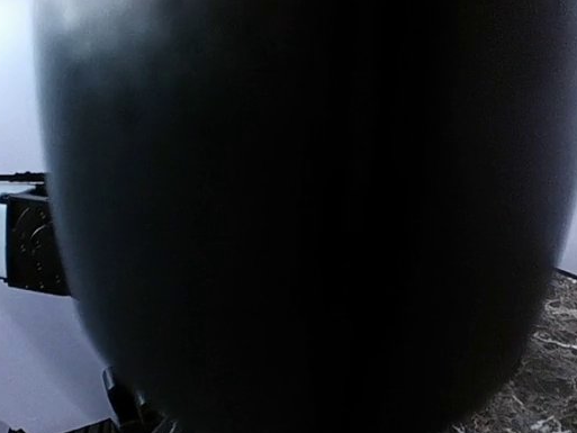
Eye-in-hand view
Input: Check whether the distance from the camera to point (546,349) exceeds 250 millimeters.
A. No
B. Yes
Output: B
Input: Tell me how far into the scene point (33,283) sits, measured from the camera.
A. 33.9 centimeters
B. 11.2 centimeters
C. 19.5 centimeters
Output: C
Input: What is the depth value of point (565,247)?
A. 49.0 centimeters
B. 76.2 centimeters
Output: A
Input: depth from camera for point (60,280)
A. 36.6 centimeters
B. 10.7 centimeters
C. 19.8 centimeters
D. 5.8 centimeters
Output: C
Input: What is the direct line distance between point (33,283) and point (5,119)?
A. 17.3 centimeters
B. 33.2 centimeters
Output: B
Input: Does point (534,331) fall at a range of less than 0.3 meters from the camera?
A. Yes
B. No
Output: B
